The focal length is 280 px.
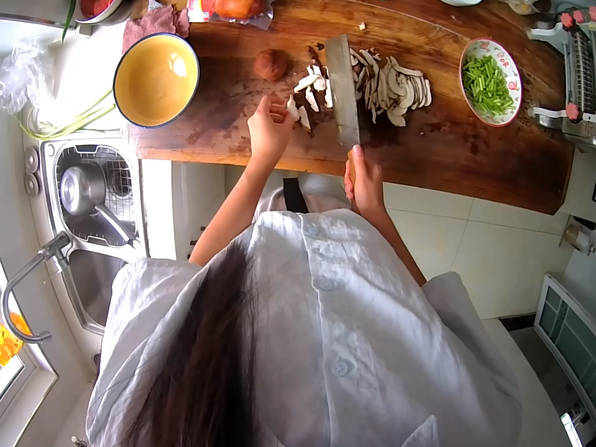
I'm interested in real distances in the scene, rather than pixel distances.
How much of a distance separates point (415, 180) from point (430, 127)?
113 mm

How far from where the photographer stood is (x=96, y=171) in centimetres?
62.2

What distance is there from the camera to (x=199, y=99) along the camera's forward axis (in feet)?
1.519

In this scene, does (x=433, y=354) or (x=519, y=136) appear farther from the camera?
(x=519, y=136)

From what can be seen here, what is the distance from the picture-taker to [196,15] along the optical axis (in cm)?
38.9

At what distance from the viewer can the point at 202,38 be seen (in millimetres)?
417

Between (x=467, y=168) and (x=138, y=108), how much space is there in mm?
675

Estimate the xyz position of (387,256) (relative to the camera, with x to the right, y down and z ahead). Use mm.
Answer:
(87, 31, 257)

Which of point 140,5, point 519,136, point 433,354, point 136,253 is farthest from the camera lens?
point 136,253

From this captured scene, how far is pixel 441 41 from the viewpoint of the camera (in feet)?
1.368

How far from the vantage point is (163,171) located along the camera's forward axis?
1.872ft

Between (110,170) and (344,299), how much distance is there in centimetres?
76.5

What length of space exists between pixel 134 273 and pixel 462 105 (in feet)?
2.103

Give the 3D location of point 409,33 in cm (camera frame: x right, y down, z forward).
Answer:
(22.6, -36.4, 41.7)

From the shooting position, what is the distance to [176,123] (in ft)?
1.567

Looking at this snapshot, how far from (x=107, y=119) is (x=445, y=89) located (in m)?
0.741

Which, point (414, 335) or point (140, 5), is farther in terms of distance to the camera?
point (140, 5)

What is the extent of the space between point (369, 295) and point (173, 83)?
1.570ft

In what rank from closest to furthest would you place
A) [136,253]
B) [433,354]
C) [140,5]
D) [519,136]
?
[433,354]
[140,5]
[519,136]
[136,253]

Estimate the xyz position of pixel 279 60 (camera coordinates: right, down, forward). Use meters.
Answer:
(-0.028, -0.283, 0.421)

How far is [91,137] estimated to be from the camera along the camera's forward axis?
1.712ft

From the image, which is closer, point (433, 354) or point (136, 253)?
point (433, 354)

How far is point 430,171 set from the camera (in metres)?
0.514
